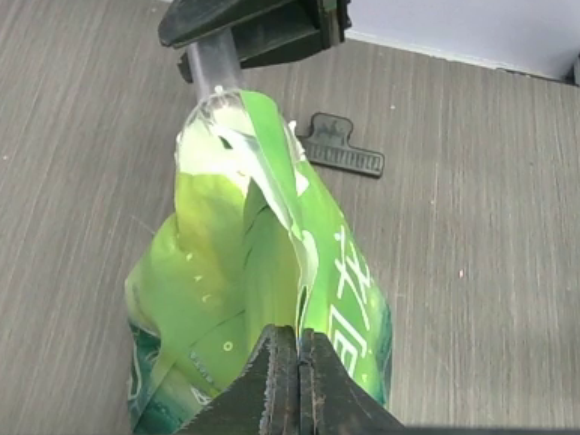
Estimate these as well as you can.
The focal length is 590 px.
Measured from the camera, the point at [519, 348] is 45 cm away.
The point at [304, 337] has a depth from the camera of 13 cm.
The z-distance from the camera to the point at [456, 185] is 52 cm.
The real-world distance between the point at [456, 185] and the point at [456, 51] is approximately 19 cm.
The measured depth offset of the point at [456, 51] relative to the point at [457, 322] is 18 cm.
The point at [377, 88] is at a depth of 56 cm.
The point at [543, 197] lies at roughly 52 cm from the camera.
